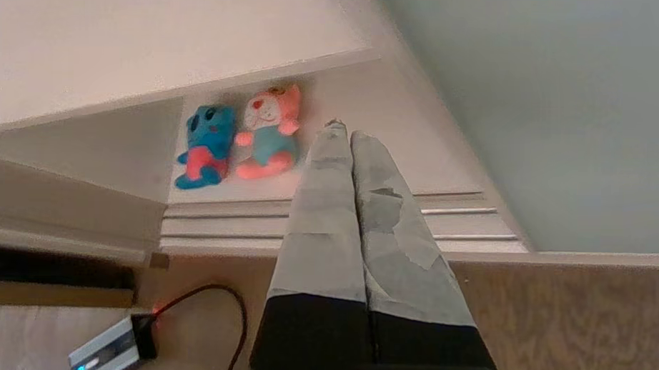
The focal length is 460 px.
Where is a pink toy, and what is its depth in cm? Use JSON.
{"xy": [271, 108], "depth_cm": 88.1}
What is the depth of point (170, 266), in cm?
109.4
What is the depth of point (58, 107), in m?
0.506
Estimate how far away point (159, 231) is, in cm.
104.1
